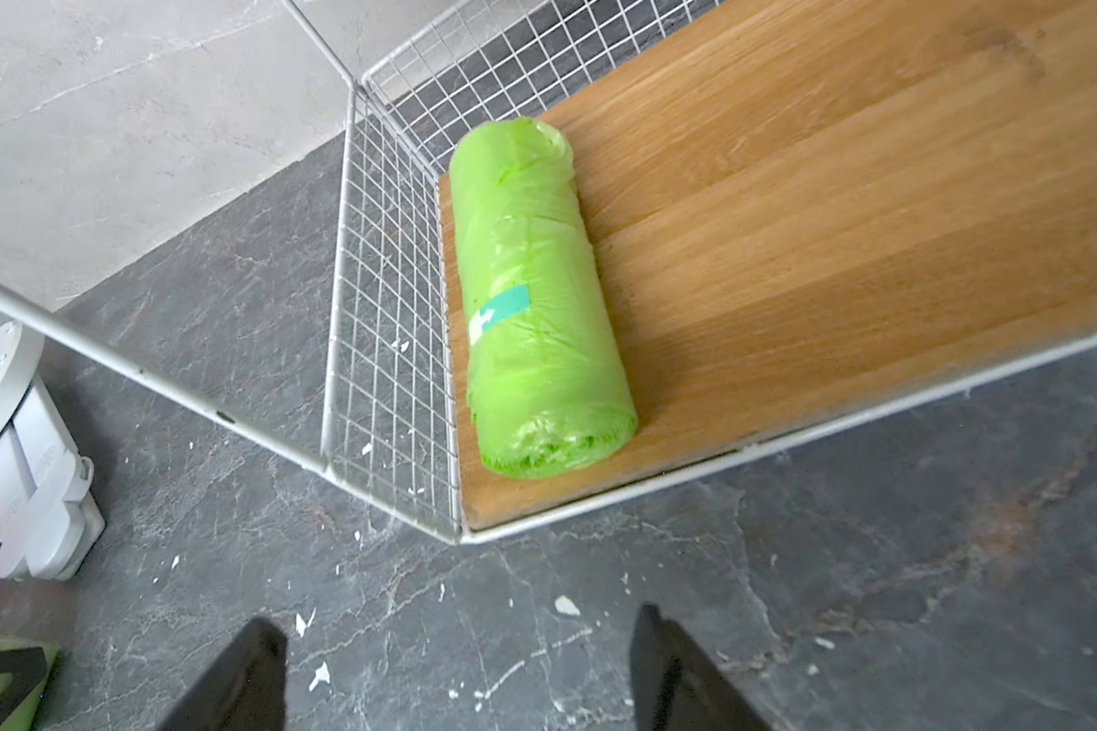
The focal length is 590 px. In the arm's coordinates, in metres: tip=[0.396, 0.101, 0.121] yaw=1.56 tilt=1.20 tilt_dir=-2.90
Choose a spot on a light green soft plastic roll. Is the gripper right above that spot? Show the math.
Light green soft plastic roll: pixel (548, 392)
Where the gripper would land: (674, 713)
Offset right in the picture ≈ -0.007 m
Offset up in the picture ≈ 0.073 m
Picture right, in the arm's axes = (cos(yaw), sin(yaw)) = (cos(1.56), sin(1.56)) = (0.011, 1.000)
Picture up, in the arm's axes = (-sin(yaw), cos(yaw)) = (-1.000, 0.011)
Move = offset right · picture right + offset up · picture up = -0.007 · (0.011, 1.000) + 0.073 · (-1.000, 0.011) = (-0.073, -0.006) m
Goal = tip + move = (0.396, 0.101) + (-0.073, -0.006) = (0.323, 0.095) m
Distance to move = √((-0.073)² + (-0.006)²) = 0.073 m
Lined up (within 0.02 m)? 0.073 ≥ 0.02, so no
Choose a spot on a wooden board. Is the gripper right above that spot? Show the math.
Wooden board: pixel (997, 135)
Where the gripper would land: (674, 713)
Offset right in the picture ≈ 0.134 m
Offset up in the picture ≈ 0.134 m
Picture right, in the arm's axes = (cos(yaw), sin(yaw)) = (cos(1.56), sin(1.56)) = (0.011, 1.000)
Picture up, in the arm's axes = (-sin(yaw), cos(yaw)) = (-1.000, 0.011)
Move = offset right · picture right + offset up · picture up = 0.134 · (0.011, 1.000) + 0.134 · (-1.000, 0.011) = (-0.133, 0.135) m
Goal = tip + move = (0.396, 0.101) + (-0.133, 0.135) = (0.263, 0.236) m
Distance to move = √((-0.133)² + 0.135²) = 0.190 m
Lined up (within 0.02 m)? 0.190 ≥ 0.02, so no
